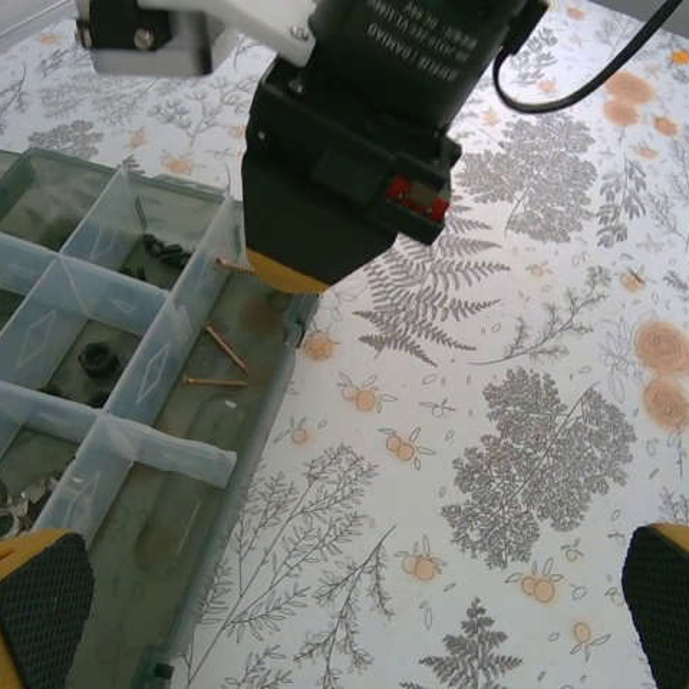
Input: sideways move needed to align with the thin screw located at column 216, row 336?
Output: left by 0.080 m
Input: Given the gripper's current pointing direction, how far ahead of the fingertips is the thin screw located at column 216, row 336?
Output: 0.231 m
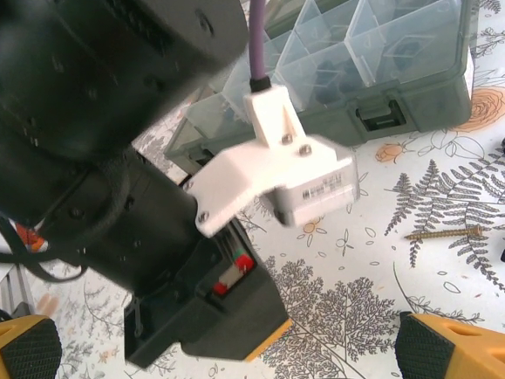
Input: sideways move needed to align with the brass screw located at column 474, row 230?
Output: right by 0.133 m
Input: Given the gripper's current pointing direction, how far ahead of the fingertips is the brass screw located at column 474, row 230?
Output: 0.089 m
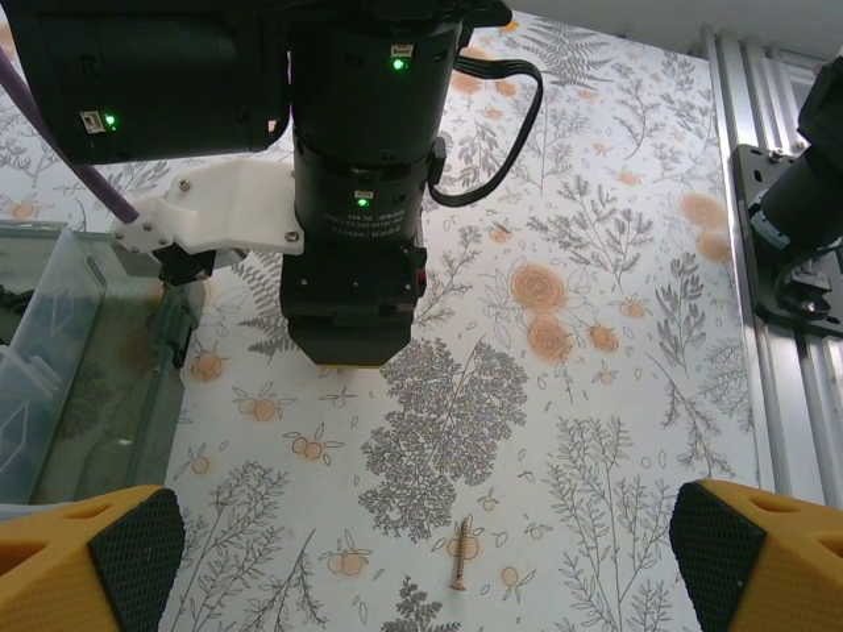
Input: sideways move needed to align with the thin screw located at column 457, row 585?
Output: right by 0.018 m
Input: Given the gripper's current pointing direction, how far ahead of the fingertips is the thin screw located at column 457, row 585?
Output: 0.104 m
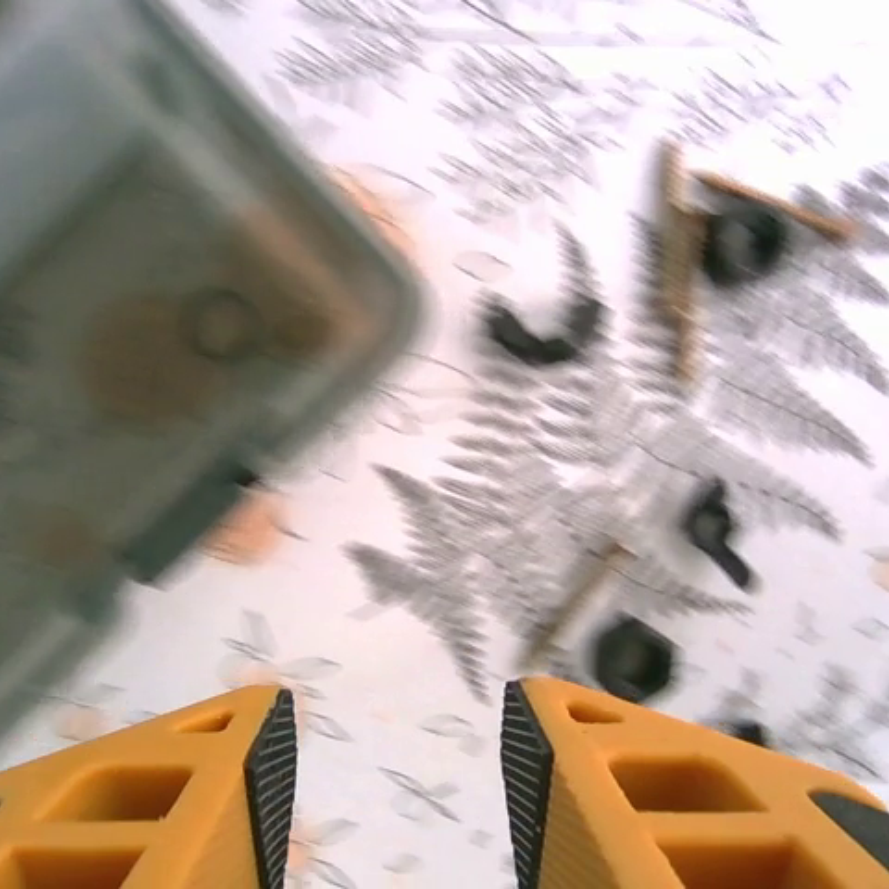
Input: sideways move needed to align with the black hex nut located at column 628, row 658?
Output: right by 0.054 m
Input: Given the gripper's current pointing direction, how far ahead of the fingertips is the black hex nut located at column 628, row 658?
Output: 0.063 m
